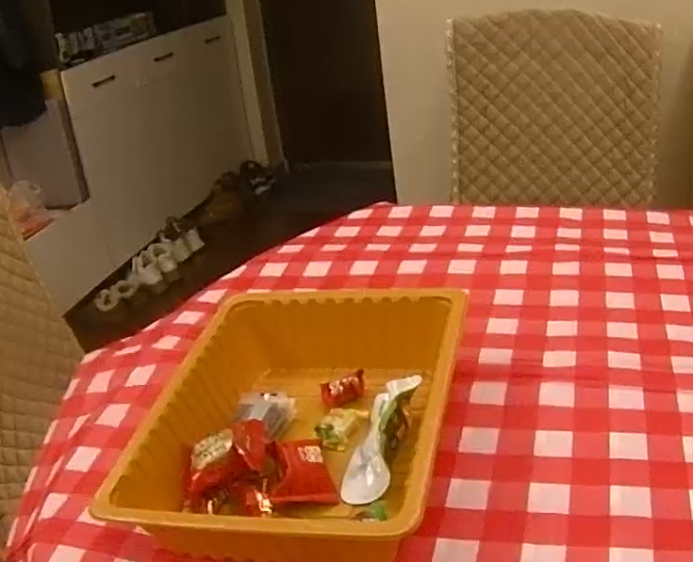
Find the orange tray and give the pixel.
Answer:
(164, 496)

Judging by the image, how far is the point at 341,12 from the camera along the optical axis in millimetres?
3302

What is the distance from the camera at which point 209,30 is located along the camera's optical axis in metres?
3.193

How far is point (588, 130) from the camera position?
4.519 feet

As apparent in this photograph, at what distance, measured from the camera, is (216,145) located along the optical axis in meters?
3.337

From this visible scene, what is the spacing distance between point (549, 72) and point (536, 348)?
93.6 cm

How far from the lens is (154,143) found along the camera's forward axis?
9.478 feet

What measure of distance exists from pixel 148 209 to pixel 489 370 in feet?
8.221

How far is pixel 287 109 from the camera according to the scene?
366.3cm

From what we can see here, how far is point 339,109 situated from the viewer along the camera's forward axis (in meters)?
3.547

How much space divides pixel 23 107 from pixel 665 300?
2315 millimetres

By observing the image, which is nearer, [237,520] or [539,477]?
[237,520]

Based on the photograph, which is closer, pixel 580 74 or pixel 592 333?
pixel 592 333

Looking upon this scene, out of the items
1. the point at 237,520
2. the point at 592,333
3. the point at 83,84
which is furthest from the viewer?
the point at 83,84

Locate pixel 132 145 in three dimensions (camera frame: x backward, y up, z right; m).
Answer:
(-2.750, 0.567, -0.875)

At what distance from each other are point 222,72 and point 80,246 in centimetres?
125.7

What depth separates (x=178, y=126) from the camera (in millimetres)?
3029

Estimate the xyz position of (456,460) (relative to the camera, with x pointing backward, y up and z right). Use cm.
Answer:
(-49.6, -13.0, 7.9)
